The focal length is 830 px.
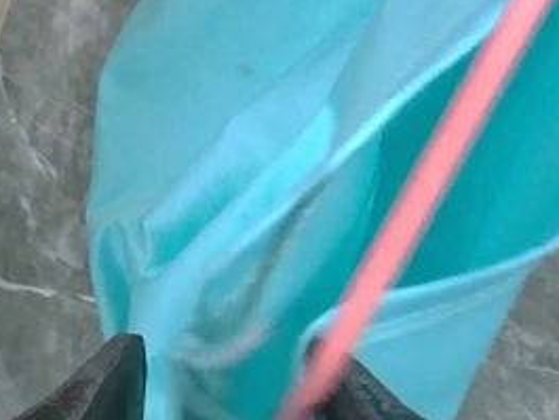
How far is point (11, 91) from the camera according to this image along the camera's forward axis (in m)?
0.418

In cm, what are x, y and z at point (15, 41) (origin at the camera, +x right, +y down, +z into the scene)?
(-13.8, -8.8, 42.9)

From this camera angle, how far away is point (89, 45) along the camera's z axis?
0.432 meters

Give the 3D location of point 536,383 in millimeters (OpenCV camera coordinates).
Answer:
(120, 82, 390)

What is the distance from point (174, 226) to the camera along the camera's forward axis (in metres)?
0.340

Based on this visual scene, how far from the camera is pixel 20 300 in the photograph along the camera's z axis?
381mm

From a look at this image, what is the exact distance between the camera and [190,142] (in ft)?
1.236

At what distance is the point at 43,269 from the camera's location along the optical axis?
38.7cm

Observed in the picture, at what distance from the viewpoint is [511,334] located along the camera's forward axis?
1.302 feet

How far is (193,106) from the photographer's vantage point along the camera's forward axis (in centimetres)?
38.5

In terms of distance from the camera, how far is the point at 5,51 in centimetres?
42.6

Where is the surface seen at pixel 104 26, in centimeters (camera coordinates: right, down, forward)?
(-9.3, -9.6, 43.6)
